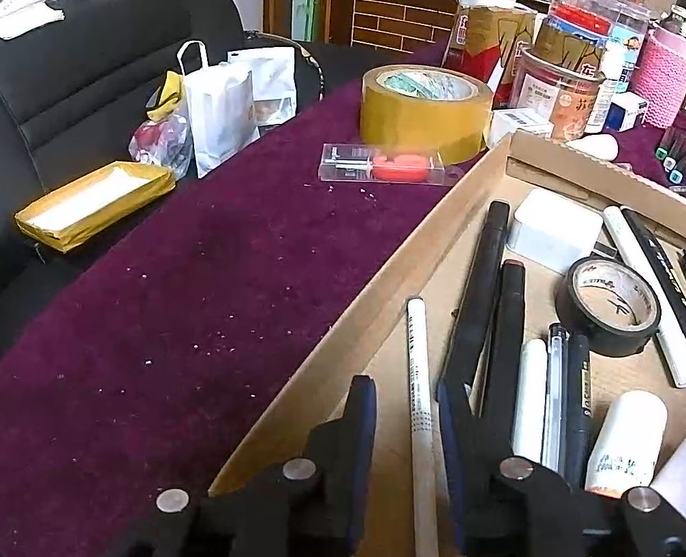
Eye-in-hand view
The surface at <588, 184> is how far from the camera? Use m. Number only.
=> 0.262
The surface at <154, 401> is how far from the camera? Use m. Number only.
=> 0.167
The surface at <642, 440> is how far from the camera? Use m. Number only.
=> 0.121
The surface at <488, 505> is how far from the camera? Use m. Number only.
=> 0.069
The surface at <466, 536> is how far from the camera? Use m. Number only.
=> 0.063
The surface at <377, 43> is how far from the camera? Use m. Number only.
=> 1.271
